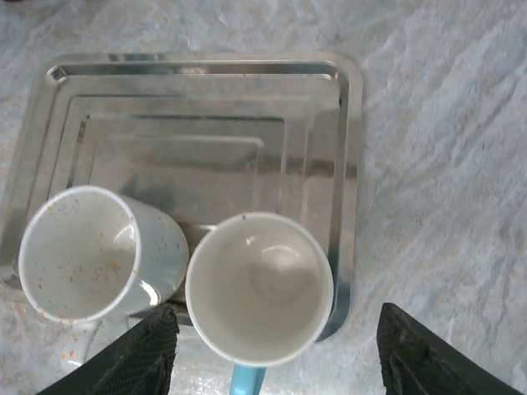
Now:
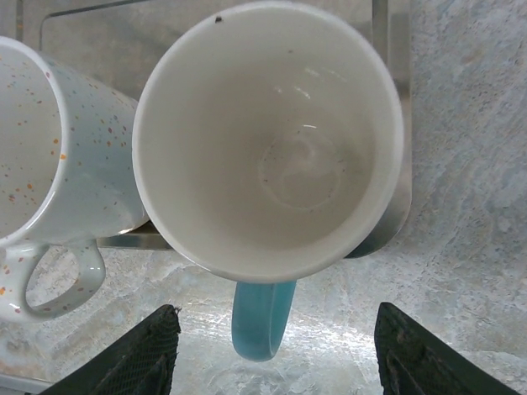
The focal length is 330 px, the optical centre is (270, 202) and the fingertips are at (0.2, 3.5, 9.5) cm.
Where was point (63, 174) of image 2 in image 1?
[132, 282]
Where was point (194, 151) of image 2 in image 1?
[216, 276]
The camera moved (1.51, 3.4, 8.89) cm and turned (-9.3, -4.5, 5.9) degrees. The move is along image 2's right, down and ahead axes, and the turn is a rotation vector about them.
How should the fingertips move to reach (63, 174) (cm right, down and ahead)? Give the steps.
Same point in image 1: (132, 282)
Lens distortion: small
Without the rotation = (132, 282) rotated by (9.3, 4.5, -5.9) degrees = (171, 237)
Shift in x = 171 − 63 = 108 px
Pixels from centre = 171 − 270 = -99 px
Depth = (focal length × move right − pixels from centre × move ahead) ÷ shift = (330 × 1.51 − (-99) × 8.89) ÷ 108 = (498.3 − (-880.11)) ÷ 108 = 1378.41 ÷ 108 = 12.8 cm
Right of the camera = (x − centre x) × depth ÷ focal length = (63 − 270) × 12.8 ÷ 330 = -8.0 cm
Down from the camera = (y − centre y) × depth ÷ focal length = (174 − 202) × 12.8 ÷ 330 = -1.1 cm
Offset = (right, down, depth) − fingertips = (-8.0, -1.1, 12.8) − (0.2, 3.5, 9.5) = (-8.2, -4.6, 3.3) cm
Between the fingers? no
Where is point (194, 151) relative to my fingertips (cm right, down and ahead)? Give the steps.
Same point in image 1: (216, 276)
Lens distortion: small
Without the rotation = (216, 276) rotated by (9.3, 4.5, -5.9) degrees = (248, 225)
Shift in y = 225 − 151 = 74 px
Pixels from centre = 225 − 202 = 23 px
Depth = (focal length × move down − pixels from centre × move ahead) ÷ shift = (330 × 3.4 − 23 × 8.89) ÷ 74 = (1122 − 204.47) ÷ 74 = 917.53 ÷ 74 = 12.4 cm
Right of the camera = (x − centre x) × depth ÷ focal length = (194 − 270) × 12.4 ÷ 330 = -2.9 cm
Down from the camera = (y − centre y) × depth ÷ focal length = (151 − 202) × 12.4 ÷ 330 = -1.9 cm
Offset = (right, down, depth) − fingertips = (-2.9, -1.9, 12.4) − (0.2, 3.5, 9.5) = (-3.1, -5.4, 2.9) cm
Between the fingers? no
